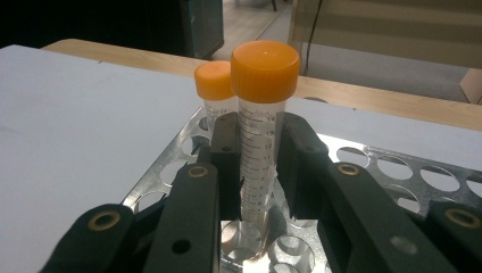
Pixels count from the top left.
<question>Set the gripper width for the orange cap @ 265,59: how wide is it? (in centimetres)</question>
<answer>Just about 1.9 centimetres.</answer>
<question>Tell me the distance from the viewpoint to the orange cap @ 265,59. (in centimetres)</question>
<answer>It's roughly 6.8 centimetres from the lens.</answer>
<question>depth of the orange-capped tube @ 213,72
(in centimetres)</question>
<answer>Looks like 11.4 centimetres.</answer>
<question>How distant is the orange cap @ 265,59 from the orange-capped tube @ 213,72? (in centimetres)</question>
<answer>Best guess: 5.0 centimetres.</answer>
